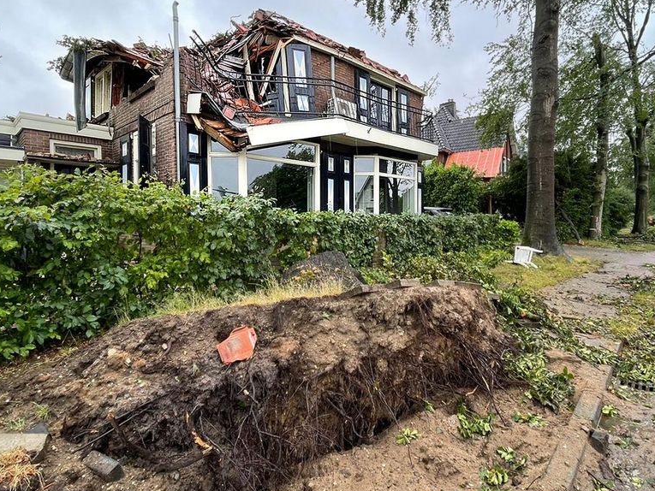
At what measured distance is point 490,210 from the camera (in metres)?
20.3

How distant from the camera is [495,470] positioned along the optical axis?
2.26 metres

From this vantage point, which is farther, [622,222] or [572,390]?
[622,222]

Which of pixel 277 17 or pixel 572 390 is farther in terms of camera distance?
pixel 277 17

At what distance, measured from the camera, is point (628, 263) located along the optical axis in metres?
10.5

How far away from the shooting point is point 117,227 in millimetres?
4038

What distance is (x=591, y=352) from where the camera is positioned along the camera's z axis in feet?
12.9

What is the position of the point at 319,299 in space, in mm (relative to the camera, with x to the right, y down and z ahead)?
(-60, 499, 3480)

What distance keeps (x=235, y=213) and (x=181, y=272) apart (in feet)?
3.09

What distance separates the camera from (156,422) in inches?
97.1

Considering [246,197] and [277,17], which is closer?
[246,197]

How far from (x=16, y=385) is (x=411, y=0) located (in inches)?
549

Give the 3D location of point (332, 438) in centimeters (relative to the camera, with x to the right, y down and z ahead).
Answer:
(4, 133, 260)

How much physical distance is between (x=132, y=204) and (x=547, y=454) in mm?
4276

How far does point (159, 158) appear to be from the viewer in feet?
33.4

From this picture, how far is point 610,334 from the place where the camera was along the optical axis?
463cm

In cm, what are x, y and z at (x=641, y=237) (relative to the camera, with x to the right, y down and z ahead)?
(1630, -42, 1850)

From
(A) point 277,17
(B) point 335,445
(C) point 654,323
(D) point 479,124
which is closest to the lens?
(B) point 335,445

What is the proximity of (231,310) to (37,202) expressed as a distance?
84.8 inches

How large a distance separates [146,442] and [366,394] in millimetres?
1449

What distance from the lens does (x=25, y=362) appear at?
11.1 ft

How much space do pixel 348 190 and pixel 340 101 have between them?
294cm

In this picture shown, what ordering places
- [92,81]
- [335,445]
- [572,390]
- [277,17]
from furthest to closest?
[92,81]
[277,17]
[572,390]
[335,445]
